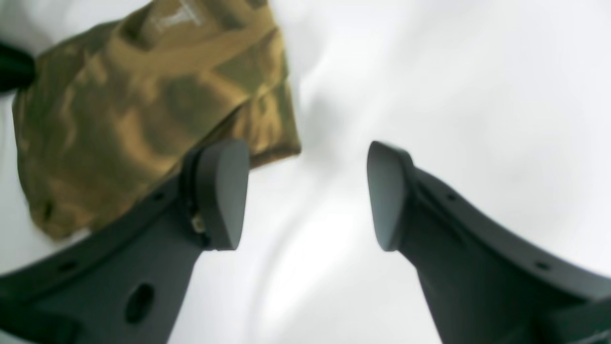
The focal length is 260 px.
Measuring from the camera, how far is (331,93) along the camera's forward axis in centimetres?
21.8

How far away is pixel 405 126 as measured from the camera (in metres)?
0.205

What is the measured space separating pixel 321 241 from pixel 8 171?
1.041 feet

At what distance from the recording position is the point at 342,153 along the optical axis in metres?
0.211

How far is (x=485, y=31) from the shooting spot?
0.678 feet

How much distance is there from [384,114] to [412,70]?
4.2 cm

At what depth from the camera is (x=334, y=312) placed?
0.651 feet

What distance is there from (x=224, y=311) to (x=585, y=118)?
31.1 centimetres

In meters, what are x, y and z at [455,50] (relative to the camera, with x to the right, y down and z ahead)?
(0.119, -0.097, 0.207)

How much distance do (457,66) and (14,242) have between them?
16.82 inches

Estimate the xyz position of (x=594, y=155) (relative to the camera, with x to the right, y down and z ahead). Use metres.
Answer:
(0.205, -0.012, 0.183)

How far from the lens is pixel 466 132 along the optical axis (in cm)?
19.8

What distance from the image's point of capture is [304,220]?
21.0cm

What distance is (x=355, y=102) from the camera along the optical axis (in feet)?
0.702

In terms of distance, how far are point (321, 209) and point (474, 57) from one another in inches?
6.69

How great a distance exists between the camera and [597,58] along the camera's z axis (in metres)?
0.192

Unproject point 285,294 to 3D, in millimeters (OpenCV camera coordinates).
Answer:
(-17, 96, 205)

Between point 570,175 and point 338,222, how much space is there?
16.8 centimetres
